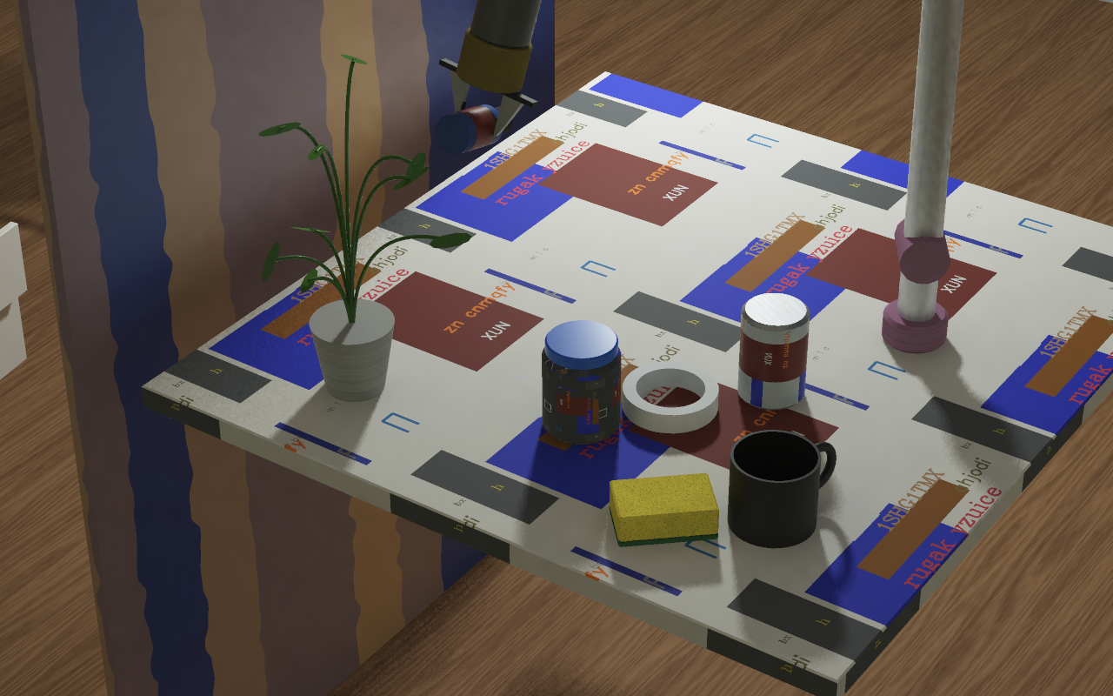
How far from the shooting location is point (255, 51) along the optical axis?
283.6 cm

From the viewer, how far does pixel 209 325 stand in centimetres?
292.8

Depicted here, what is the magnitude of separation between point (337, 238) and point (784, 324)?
28.61 inches

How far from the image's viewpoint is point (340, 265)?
2.62 metres

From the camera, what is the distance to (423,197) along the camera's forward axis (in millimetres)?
3056

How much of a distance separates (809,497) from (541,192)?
2.505 ft

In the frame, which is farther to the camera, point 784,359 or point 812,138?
point 812,138

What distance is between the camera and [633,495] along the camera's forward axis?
247.0cm

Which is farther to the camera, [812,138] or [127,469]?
[812,138]

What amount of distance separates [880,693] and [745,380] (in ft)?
3.05

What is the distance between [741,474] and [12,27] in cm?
320.7

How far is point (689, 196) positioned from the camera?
305.6cm

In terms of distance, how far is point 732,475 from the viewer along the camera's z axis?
244.8cm

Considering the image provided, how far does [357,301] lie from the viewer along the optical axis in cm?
269.2

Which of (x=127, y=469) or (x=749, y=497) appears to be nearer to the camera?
(x=749, y=497)

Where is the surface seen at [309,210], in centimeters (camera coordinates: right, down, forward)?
(-30.7, -17.1, 302.5)

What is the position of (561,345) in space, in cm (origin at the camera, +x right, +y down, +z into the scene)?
(0.5, -0.2, 256.7)
